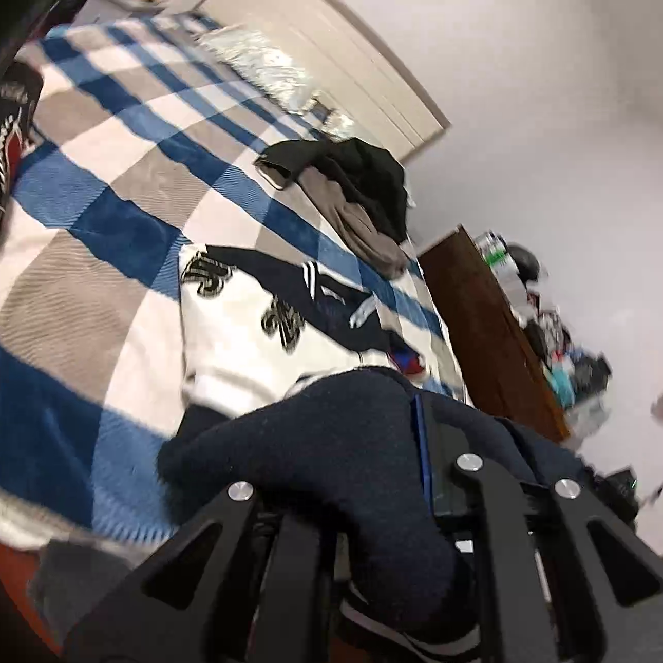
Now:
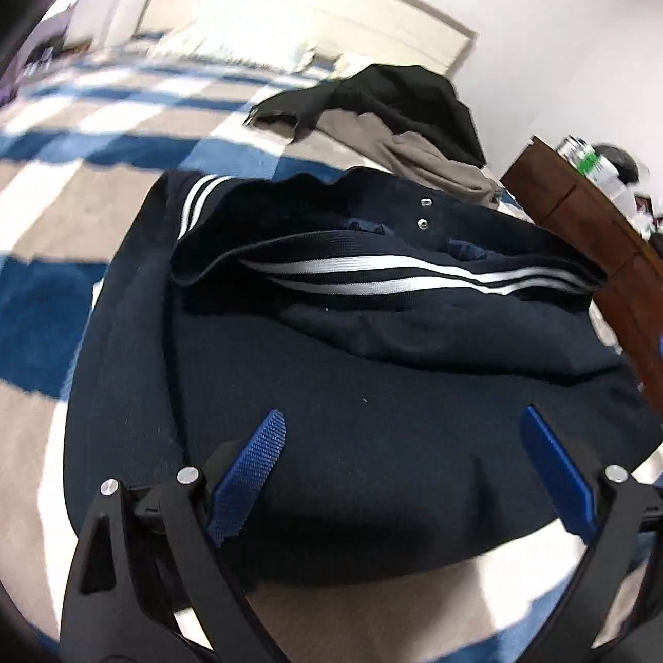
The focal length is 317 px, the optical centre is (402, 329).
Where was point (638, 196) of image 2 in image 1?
[529, 292]
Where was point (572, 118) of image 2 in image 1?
[504, 216]
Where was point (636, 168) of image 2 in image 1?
[538, 269]
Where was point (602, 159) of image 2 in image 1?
[508, 257]
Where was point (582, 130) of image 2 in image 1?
[508, 228]
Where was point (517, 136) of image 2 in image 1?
[453, 220]
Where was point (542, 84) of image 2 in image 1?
[490, 181]
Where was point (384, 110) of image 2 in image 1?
[346, 182]
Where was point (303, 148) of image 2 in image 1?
[285, 196]
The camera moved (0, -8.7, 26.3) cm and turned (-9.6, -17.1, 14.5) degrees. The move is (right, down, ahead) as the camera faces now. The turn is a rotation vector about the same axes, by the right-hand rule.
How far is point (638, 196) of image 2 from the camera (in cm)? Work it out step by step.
In image 1: (529, 292)
Lens distortion: too large to triangulate
Depth by eye ≈ 93.6 cm
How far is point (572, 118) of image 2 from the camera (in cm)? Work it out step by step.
In image 1: (504, 216)
Lens distortion: too large to triangulate
Depth by eye ≈ 140.0 cm
